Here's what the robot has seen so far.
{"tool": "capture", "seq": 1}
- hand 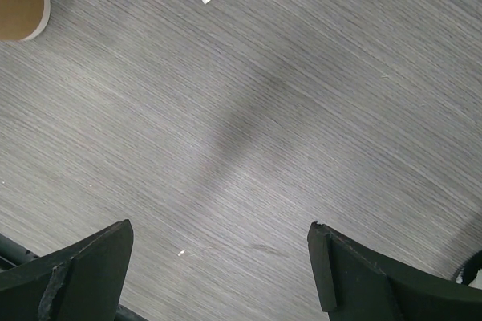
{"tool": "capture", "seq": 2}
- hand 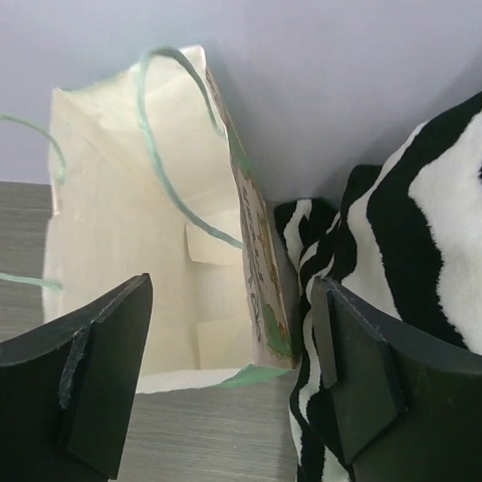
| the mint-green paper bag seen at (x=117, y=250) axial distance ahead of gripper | 108 millimeters |
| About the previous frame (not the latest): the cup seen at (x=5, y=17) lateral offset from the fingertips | Left by 152 millimeters |
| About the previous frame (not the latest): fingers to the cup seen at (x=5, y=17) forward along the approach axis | 149 millimeters |
